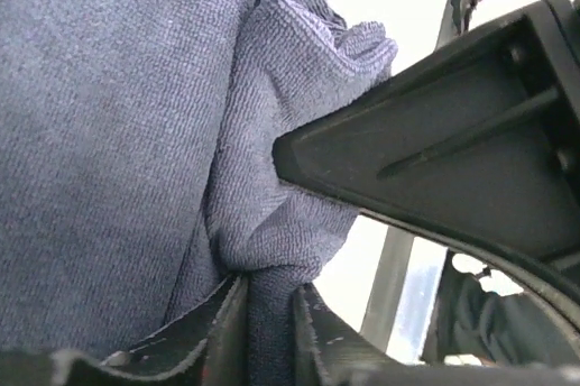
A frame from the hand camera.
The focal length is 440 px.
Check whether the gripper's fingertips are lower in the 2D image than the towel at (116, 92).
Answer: yes
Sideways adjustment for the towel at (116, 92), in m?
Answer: left: 0.032 m
